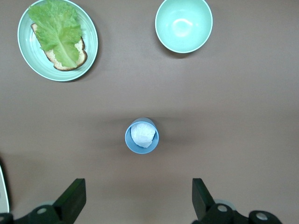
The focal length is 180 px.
measured depth of the grey-blue cup seen at 142,136 ... 466mm
